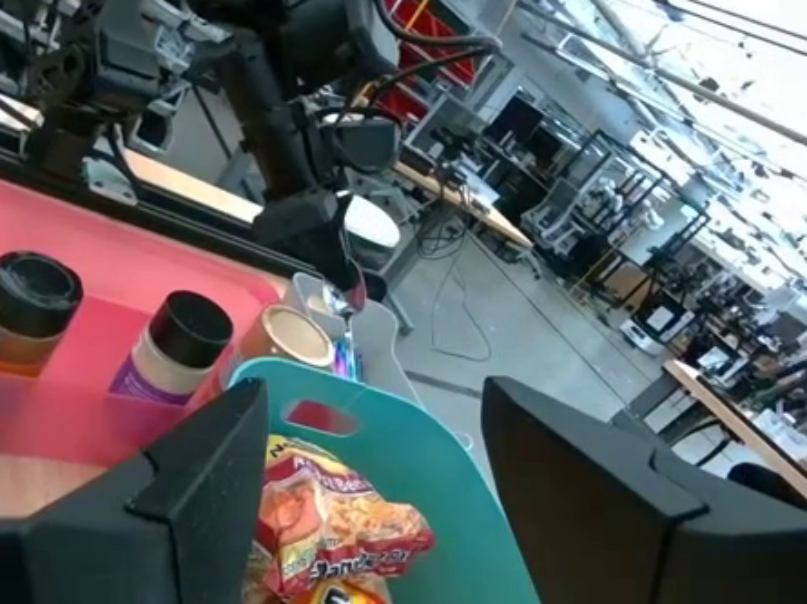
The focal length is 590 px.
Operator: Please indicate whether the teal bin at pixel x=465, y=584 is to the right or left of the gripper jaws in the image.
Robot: right
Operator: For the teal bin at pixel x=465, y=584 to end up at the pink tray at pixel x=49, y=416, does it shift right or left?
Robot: left
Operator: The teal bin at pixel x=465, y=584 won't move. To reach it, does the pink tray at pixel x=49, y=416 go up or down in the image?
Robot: down
